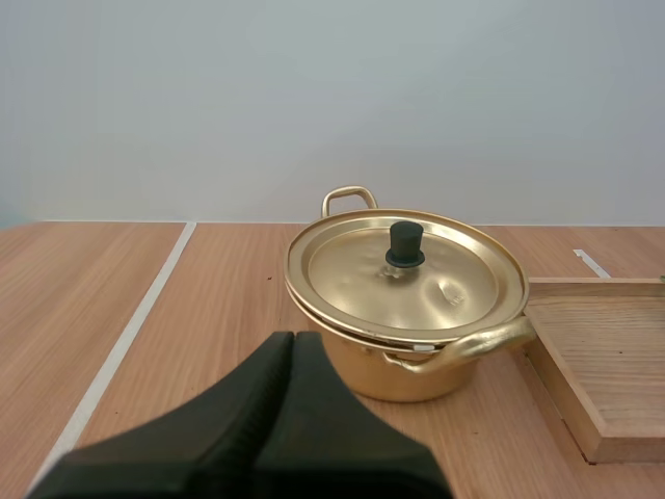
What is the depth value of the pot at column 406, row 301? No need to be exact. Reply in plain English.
From where the picture was taken, the pot at column 406, row 301 is about 10in away.
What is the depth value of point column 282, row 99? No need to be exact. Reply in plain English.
From where the picture was taken, point column 282, row 99 is about 17in away.
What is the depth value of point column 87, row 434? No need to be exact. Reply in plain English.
From where the picture was taken, point column 87, row 434 is about 10in away.
